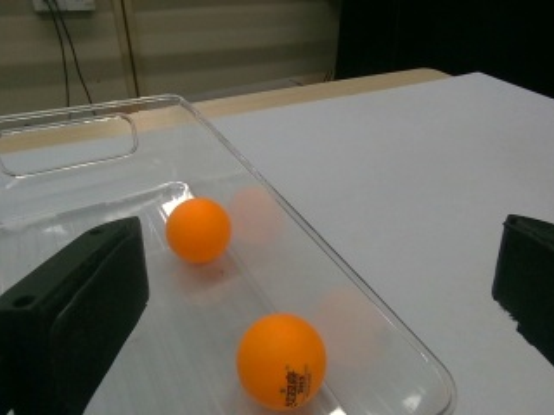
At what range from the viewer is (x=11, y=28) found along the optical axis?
1153 millimetres

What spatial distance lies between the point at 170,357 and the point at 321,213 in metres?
0.157

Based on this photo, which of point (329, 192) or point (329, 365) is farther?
point (329, 192)

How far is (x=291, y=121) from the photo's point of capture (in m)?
0.432

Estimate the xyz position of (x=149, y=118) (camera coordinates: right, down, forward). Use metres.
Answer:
(-0.092, -0.065, 0.274)

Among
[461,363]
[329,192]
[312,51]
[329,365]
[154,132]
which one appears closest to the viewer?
[329,365]

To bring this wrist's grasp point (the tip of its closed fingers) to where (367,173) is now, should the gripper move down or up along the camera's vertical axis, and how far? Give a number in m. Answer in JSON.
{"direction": "up", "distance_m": 0.039}

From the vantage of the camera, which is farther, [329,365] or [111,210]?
[111,210]

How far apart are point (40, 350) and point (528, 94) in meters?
0.693

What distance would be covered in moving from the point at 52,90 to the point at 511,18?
57.78 inches

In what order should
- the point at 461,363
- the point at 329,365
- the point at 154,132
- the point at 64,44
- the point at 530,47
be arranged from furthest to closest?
the point at 64,44 > the point at 530,47 > the point at 154,132 > the point at 461,363 > the point at 329,365

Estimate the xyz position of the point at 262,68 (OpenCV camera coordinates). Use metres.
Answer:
(-0.066, -0.627, 1.689)

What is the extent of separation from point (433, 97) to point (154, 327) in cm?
48.6

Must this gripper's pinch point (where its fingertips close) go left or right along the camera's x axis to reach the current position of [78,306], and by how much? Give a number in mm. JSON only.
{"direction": "left", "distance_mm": 44}

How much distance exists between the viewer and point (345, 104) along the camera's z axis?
18.98 inches

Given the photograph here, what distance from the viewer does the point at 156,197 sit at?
0.991ft

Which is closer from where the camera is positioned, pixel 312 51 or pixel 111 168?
pixel 111 168

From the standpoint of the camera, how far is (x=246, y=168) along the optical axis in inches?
7.90

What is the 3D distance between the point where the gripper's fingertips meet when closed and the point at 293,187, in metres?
0.216

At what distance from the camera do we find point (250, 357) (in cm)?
15.8

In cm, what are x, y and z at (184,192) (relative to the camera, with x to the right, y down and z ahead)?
(-7.6, -1.2, 31.0)

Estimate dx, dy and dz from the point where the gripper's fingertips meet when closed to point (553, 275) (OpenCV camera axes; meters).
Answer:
(0.039, 0.005, -0.046)

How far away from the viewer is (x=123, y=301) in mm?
77

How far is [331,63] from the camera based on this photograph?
187.6 cm

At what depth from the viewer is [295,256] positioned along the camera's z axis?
7.12 inches

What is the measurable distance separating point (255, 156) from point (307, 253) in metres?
0.211

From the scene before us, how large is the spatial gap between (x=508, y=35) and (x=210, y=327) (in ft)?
4.102
